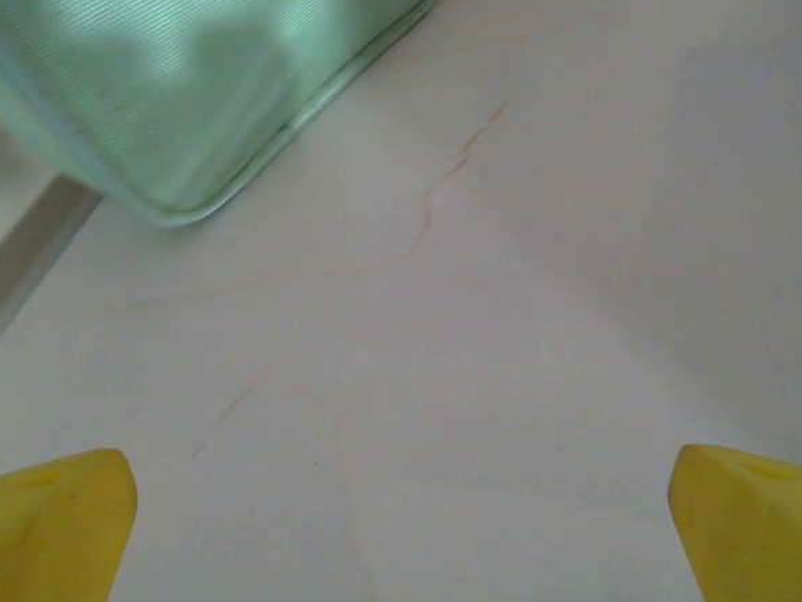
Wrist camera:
<question>Euclidean distance, fingertips → the mint green case near (156, 70)?</question>
<answer>18.1 centimetres</answer>
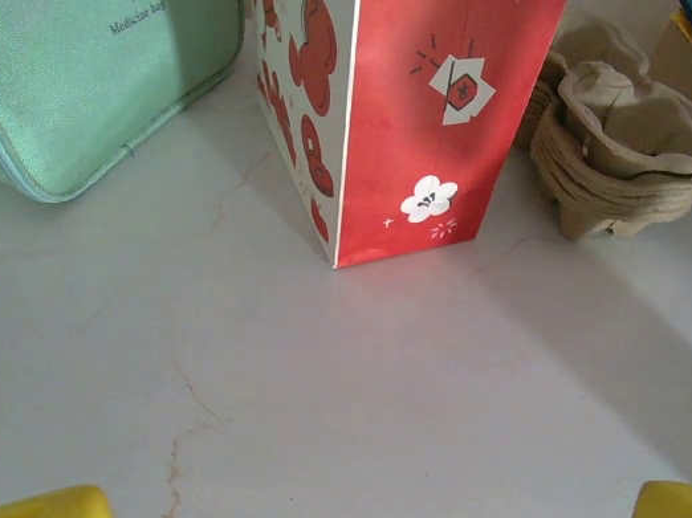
<question>Euclidean distance, fingertips → the red paper bag near (395, 102)?</question>
<answer>21.5 centimetres</answer>
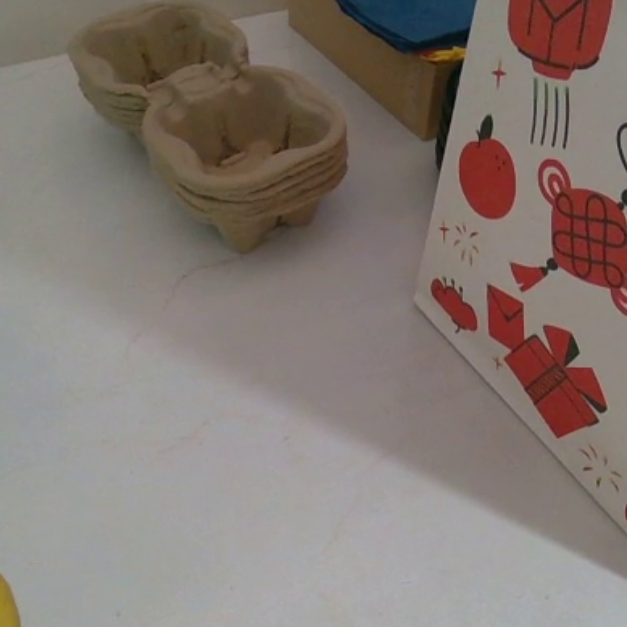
<question>Euclidean distance, fingertips → the blue napkin near (416, 13)?</question>
<answer>44.3 centimetres</answer>
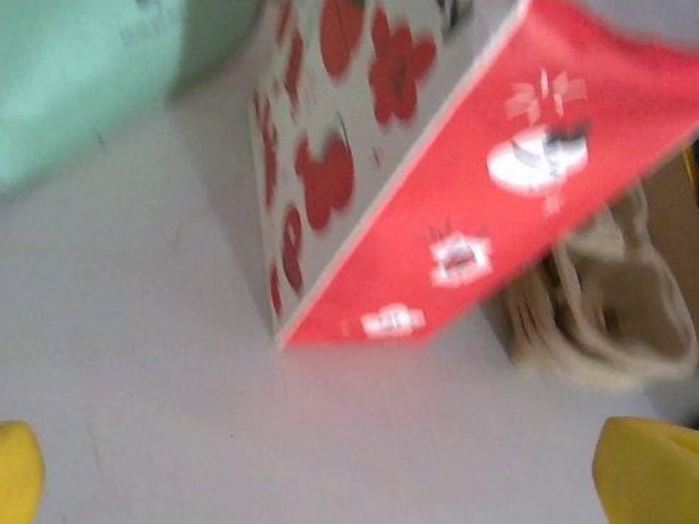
<question>Euclidean distance, fingertips → the bag near (26, 27)?</question>
<answer>26.4 centimetres</answer>
